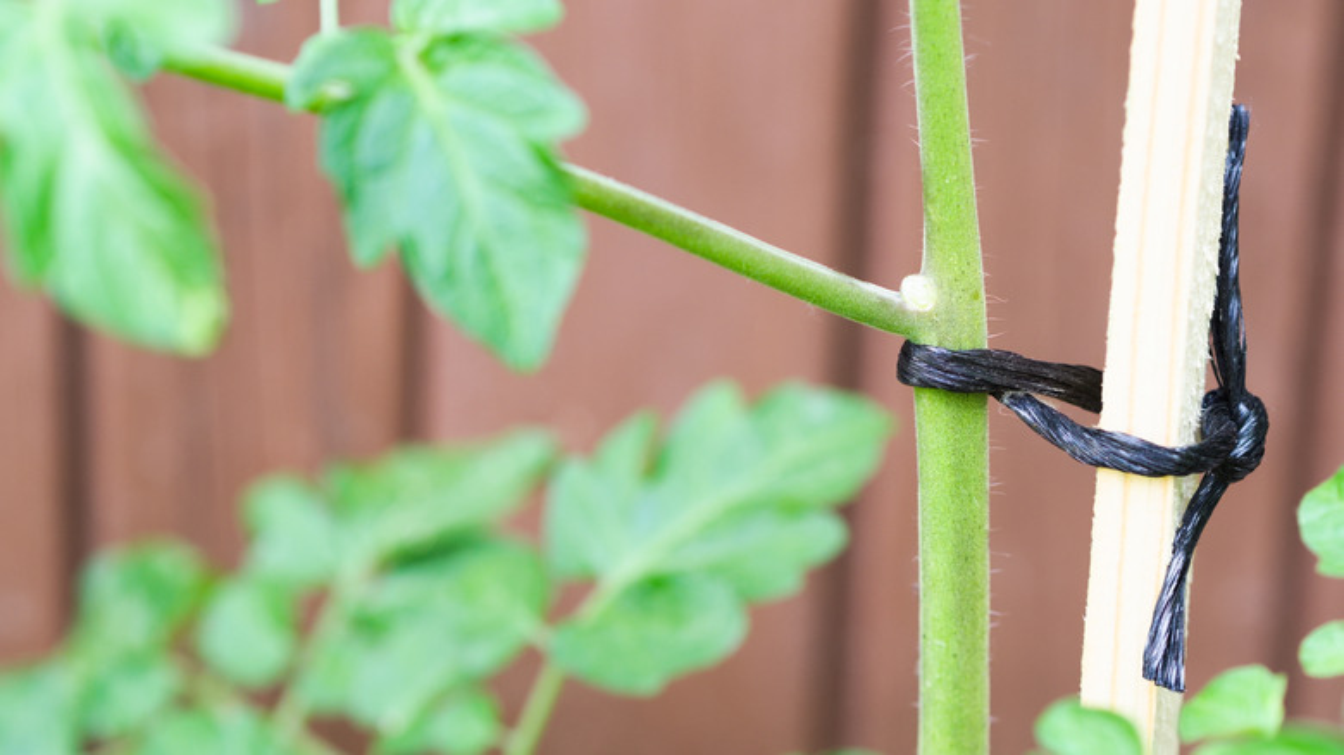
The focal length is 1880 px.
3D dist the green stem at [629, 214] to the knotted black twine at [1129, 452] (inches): 3.4
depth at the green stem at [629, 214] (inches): 11.5
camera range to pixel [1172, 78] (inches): 11.0
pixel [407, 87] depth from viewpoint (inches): 11.8
